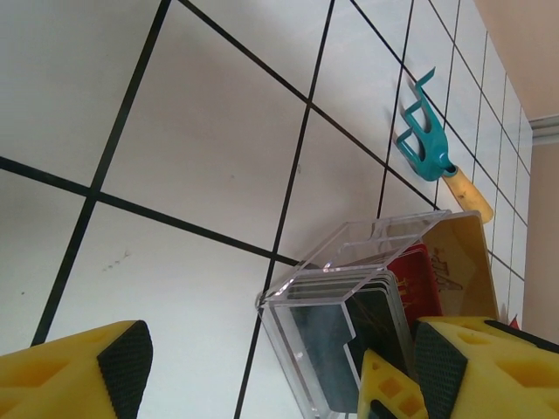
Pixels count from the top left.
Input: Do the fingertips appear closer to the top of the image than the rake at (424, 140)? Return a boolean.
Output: false
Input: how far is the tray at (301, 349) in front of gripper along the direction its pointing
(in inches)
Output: 3.0 in
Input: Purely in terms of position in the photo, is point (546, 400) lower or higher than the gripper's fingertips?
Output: lower
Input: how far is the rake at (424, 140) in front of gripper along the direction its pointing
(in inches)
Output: 9.7 in
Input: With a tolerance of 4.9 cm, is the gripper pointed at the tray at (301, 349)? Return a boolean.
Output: false
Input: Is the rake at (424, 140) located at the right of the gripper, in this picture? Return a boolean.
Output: true
